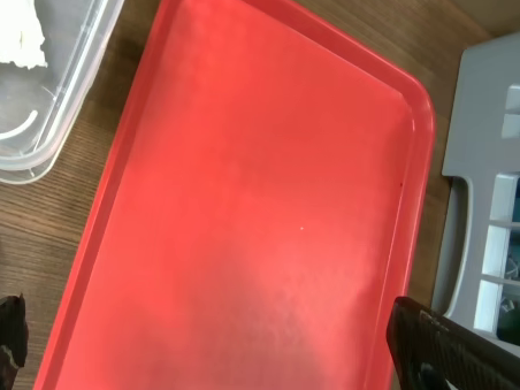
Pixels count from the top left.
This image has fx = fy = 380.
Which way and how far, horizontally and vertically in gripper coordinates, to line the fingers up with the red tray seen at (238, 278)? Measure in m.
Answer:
right 0.023 m, down 0.127 m
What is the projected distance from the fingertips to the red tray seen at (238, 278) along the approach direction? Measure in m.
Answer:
roughly 0.163 m
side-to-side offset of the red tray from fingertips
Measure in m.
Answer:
right 0.023 m
